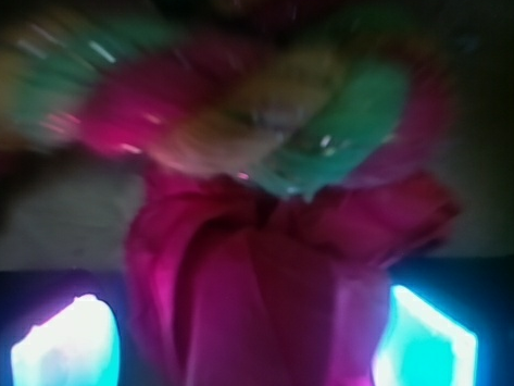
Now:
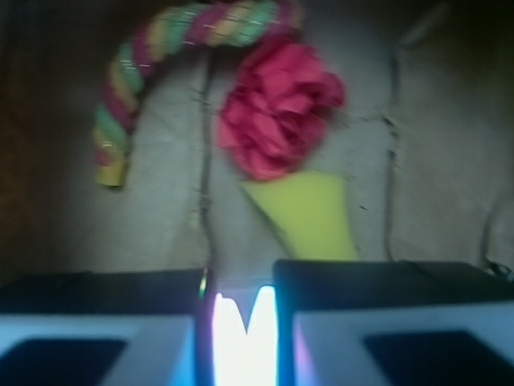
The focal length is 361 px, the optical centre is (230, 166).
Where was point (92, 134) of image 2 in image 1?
out of view
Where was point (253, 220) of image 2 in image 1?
out of view
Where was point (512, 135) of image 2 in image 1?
out of view
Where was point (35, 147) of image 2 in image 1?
out of view
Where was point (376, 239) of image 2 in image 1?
out of view
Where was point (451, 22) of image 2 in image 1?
out of view
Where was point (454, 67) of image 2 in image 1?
out of view
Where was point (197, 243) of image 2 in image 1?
out of view
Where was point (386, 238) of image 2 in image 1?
out of view
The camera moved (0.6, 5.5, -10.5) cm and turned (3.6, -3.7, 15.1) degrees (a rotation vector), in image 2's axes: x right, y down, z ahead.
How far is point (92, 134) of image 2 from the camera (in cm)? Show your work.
Same point in image 1: out of view, so can't triangulate
Depth ~ 17.9 cm
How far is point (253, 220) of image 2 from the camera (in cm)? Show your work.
Same point in image 1: out of view, so can't triangulate
Depth ~ 19.3 cm
